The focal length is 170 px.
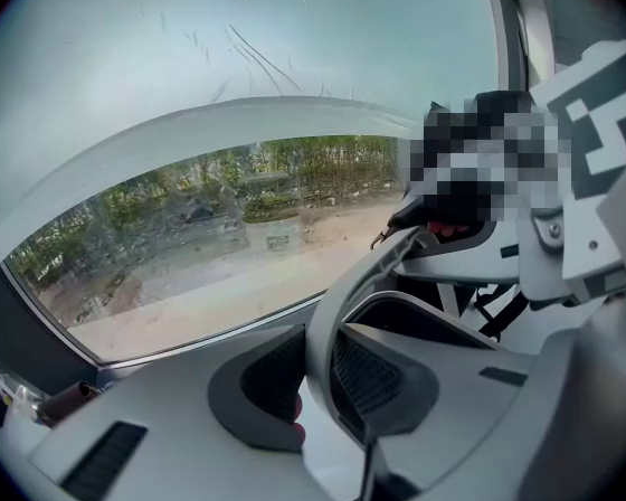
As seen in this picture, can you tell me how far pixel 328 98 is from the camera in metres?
0.17

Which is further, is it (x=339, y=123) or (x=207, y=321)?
(x=207, y=321)

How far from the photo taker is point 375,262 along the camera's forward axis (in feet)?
0.33

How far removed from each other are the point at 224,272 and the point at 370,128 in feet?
1.59

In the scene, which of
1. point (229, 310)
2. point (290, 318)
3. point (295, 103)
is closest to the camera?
point (295, 103)

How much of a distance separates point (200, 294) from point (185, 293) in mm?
53

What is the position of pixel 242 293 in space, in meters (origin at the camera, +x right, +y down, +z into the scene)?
(-0.208, 0.127, 0.471)

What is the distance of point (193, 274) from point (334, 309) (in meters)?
0.48

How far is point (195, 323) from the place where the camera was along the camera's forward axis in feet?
1.27

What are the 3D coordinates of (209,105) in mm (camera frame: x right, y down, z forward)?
(-105, -144, 121)

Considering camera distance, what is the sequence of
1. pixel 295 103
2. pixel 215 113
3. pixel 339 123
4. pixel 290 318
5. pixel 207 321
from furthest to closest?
pixel 207 321 → pixel 290 318 → pixel 339 123 → pixel 295 103 → pixel 215 113

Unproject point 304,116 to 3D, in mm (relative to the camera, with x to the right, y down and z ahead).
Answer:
(-11, -160, 170)

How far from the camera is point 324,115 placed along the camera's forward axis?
17.9 centimetres

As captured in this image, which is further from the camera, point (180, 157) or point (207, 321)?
point (207, 321)

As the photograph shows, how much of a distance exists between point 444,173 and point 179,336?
1.855 feet

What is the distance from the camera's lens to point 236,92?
12.4 centimetres

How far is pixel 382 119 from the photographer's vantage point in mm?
214

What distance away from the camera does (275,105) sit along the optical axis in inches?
5.88

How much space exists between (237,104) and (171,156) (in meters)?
0.09

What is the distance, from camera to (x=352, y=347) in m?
0.08

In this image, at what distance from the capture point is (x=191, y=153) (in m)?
0.14

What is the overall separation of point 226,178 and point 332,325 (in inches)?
12.82

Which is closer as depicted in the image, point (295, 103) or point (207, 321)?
point (295, 103)
